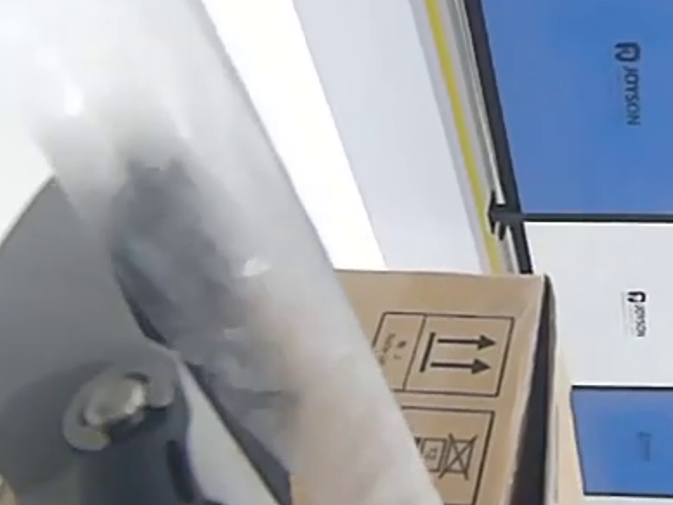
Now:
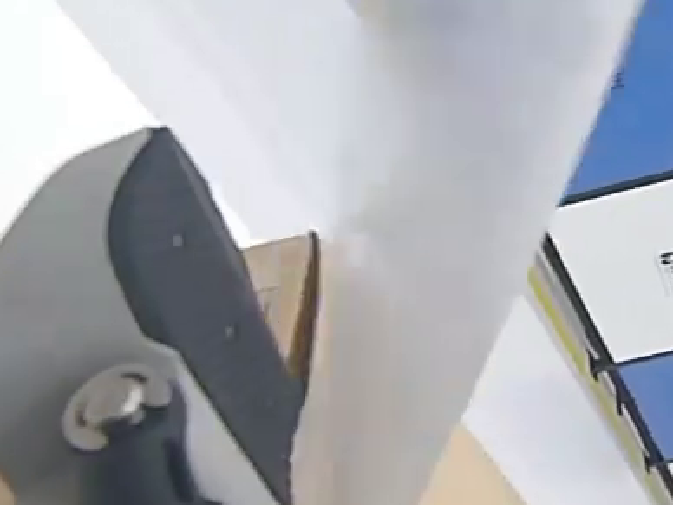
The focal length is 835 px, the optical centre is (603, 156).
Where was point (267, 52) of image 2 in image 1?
[323, 12]
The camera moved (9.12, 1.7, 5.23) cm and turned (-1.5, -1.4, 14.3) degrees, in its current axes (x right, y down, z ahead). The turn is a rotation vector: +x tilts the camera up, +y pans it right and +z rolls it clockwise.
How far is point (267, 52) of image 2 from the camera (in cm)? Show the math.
In image 1: (323, 12)
Lens distortion: small
Without the rotation = (323, 12) rotated by (1.5, 1.4, -14.3) degrees = (315, 62)
Parallax in x = 315 - 267 = 48 px
Pixels from centre = 315 - 603 = -288 px
Depth = (focal length * move right - pixels from centre * move ahead) / parallax = (835 * 9.12 - (-288) * 5.23) / 48 = (7615.2 - (-1506.24)) / 48 = 9121.44 / 48 = 190.0 cm
